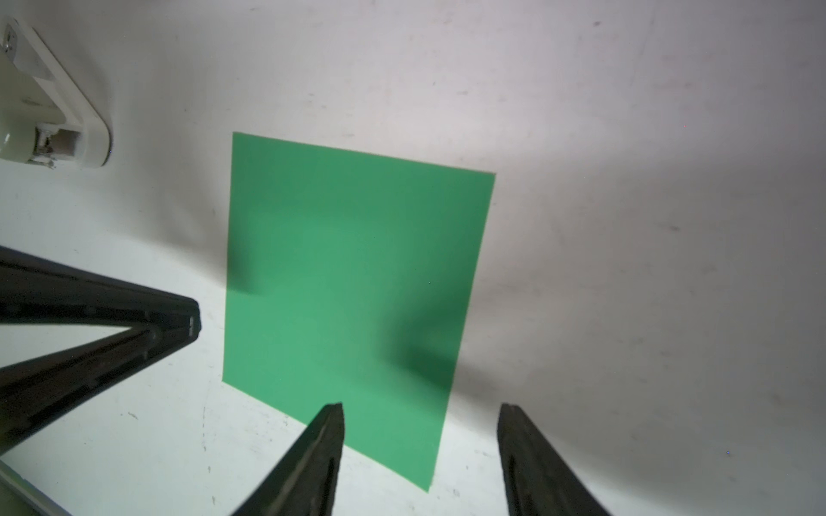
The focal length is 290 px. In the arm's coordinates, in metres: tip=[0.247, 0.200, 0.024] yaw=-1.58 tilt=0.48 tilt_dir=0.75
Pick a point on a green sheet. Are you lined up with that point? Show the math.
Green sheet: at (357, 231)
Going straight down, the gripper lands at: (433, 390)
Error right in the image ≈ -0.032 m
Error up in the image ≈ 0.057 m
Image right, in the arm's axes = (cos(yaw), sin(yaw)) = (cos(-1.58), sin(-1.58)) = (-0.009, -1.000)
Image up, in the arm's axes = (-sin(yaw), cos(yaw)) = (1.000, -0.009)
Move = error right × image right + error up × image up = -0.032 × (-0.009, -1.000) + 0.057 × (1.000, -0.009) = (0.057, 0.031) m
New position = tip + move = (0.247, 0.200) + (0.057, 0.031) = (0.304, 0.231) m
Distance to move = √(0.057² + 0.031²) = 0.065 m
Lined up (within 0.02 m)? 0.065 ≥ 0.02, so no
